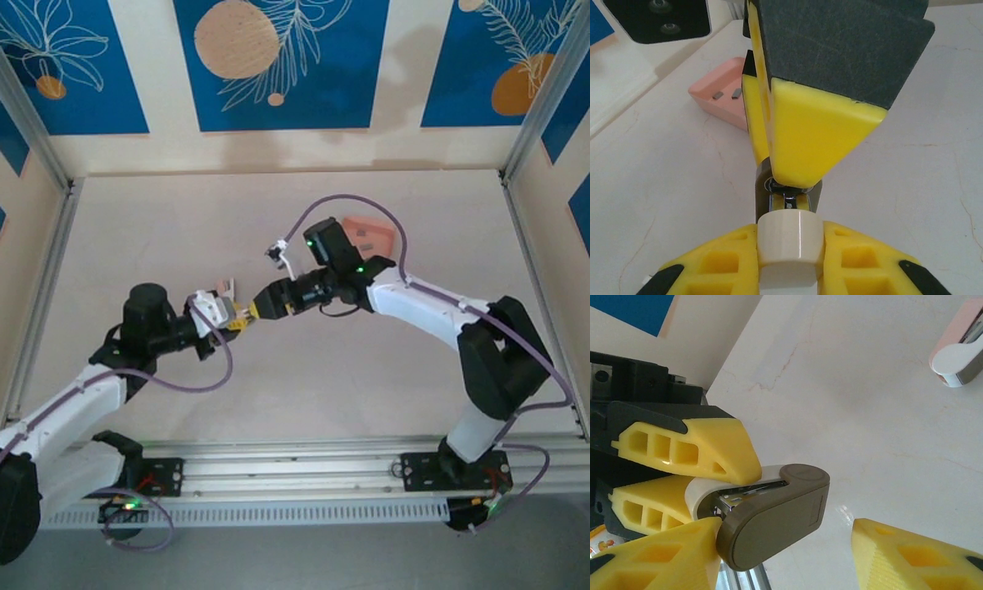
Query: How far am I from the stapler at pixel (780, 510), measured at the fingertips in inches?
Result: 0.3
